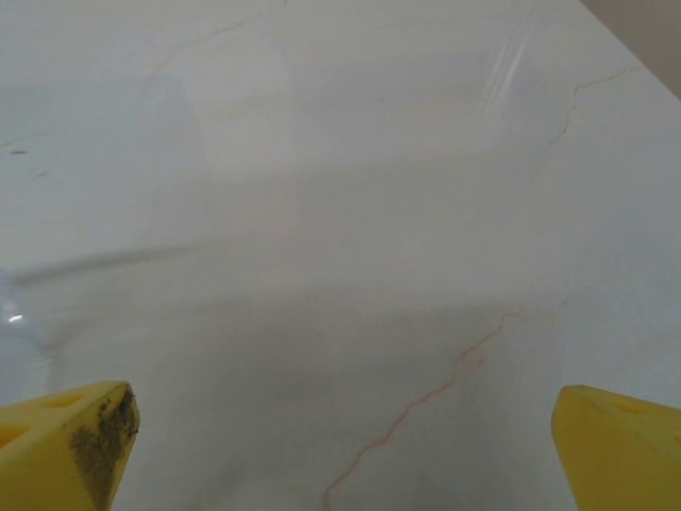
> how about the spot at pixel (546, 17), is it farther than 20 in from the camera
no
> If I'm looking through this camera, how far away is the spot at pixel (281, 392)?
6.3 in
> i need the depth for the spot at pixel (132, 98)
9.6 in
